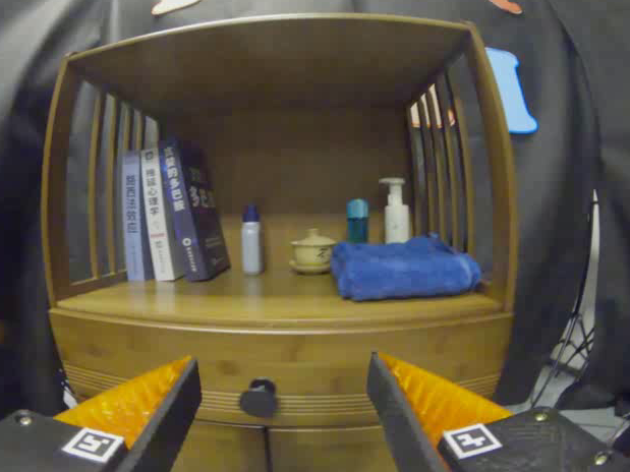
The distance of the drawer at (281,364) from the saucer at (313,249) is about 280 millimeters.
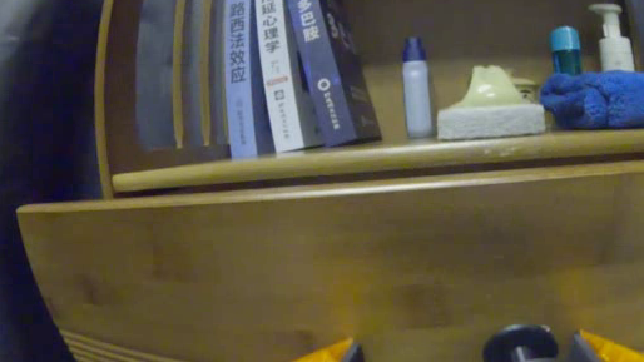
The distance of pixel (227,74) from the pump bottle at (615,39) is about 472 millimeters.
